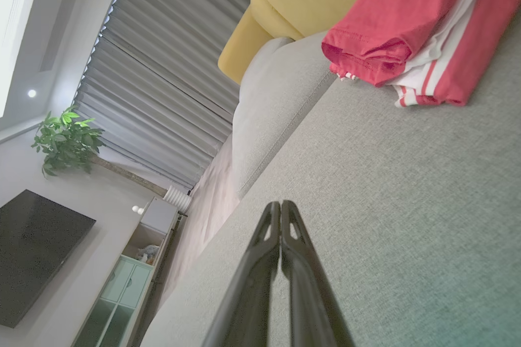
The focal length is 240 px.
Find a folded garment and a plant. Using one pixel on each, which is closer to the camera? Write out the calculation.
Folded garment: pixel (406, 46), depth ≈ 17.2 cm
Plant: pixel (65, 144), depth ≈ 265.5 cm
Depths: 17.2 < 265.5
Answer: folded garment
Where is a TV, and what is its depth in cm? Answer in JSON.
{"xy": [11, 259], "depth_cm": 176.6}
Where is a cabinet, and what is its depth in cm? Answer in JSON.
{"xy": [130, 283], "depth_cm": 204.7}
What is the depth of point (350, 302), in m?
0.155
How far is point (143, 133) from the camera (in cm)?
356.0
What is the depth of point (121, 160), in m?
3.604
